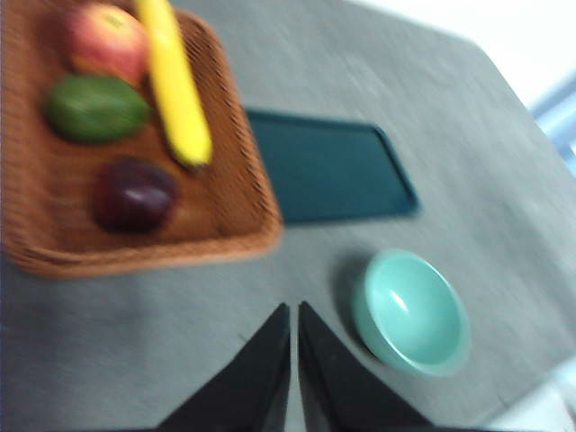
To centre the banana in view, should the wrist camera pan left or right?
Left
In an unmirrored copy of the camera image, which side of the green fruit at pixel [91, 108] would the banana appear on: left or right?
Right
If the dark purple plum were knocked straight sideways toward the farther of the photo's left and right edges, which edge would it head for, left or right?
Right
